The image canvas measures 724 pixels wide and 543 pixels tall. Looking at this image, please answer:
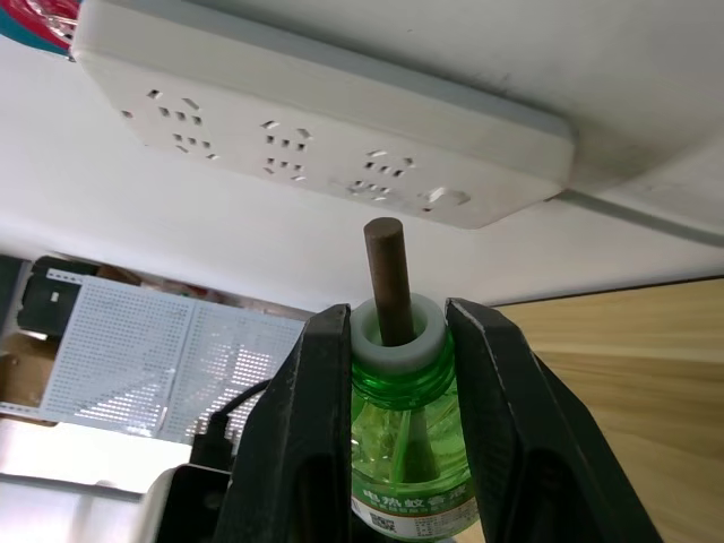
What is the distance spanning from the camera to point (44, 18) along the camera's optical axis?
0.547ft

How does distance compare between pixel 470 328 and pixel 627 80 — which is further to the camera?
pixel 627 80

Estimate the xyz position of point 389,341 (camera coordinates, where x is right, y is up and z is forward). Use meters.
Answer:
(0.006, -0.014, 0.092)

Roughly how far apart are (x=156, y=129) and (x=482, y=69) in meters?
0.131

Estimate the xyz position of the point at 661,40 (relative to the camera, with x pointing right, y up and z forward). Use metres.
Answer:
(0.089, 0.069, 0.128)

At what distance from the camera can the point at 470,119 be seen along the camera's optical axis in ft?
0.519

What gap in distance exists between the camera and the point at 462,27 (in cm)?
13.9

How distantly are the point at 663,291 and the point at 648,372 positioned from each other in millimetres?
60

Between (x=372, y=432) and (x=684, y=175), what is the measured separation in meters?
0.185

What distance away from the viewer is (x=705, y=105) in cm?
14.9

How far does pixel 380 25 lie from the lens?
14.6 centimetres

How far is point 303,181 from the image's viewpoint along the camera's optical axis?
21.6 centimetres

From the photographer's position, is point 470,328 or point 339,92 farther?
point 339,92

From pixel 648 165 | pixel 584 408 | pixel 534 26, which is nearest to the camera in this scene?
pixel 584 408

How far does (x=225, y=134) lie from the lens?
0.582 feet

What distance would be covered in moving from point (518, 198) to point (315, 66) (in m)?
0.103

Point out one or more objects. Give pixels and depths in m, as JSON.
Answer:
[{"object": "brown wick", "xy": [387, 278], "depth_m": 0.086}]

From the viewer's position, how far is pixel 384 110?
0.154 meters
